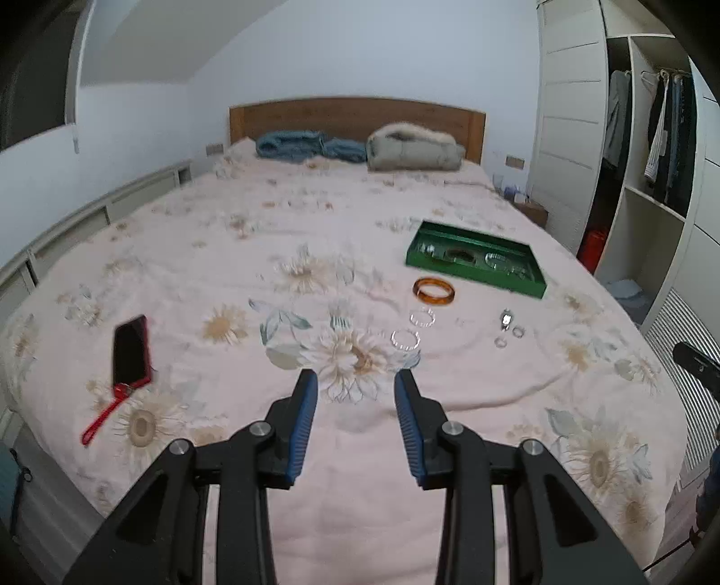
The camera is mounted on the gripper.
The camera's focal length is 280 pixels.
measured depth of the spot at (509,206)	43 inches
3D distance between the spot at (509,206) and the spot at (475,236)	25 inches
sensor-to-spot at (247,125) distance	65 inches
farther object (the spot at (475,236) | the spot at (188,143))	the spot at (188,143)
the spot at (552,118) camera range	50 inches
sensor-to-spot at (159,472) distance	2 inches
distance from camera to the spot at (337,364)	13 inches
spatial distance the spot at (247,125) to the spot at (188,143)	24 inches
